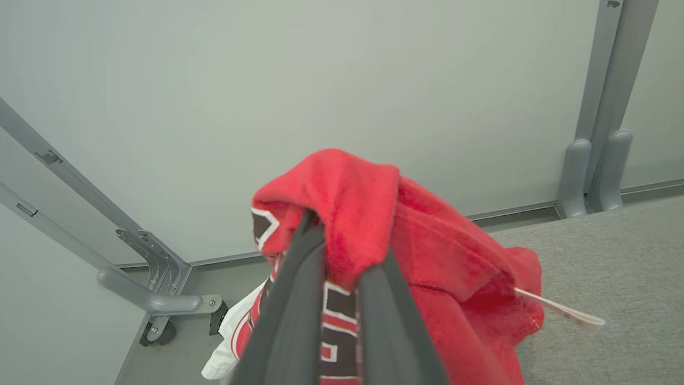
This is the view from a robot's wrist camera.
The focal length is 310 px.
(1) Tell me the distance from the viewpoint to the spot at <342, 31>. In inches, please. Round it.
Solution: 16 inches
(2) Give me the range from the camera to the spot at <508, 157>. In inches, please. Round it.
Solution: 22 inches
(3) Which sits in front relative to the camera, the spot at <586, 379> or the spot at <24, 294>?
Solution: the spot at <586, 379>
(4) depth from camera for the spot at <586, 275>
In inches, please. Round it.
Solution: 11 inches
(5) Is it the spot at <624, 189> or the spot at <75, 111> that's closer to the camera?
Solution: the spot at <75, 111>
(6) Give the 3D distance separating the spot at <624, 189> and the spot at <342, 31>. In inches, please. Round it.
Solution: 24 inches
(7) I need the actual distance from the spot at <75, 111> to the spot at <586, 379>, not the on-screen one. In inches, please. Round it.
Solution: 30 inches
